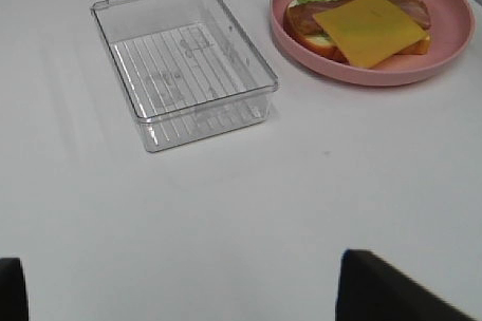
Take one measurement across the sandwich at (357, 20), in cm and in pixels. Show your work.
Physical size ≈ 14.9 cm
Opposite edges: (292, 2), (431, 42)
Size in the image = √((431 − 292)² + (42 − 2)²) = 145 px
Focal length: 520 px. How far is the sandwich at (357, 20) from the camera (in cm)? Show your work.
Depth = focal length × physical size / size in the image = 520 × 14.9 / 145 = 53.4 cm
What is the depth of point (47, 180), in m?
0.459
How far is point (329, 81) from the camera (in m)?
0.532
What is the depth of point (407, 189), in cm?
43.9
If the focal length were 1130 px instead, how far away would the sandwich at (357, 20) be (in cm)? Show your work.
Depth = focal length × physical size / size in the image = 1130 × 14.9 / 145 = 116.1 cm
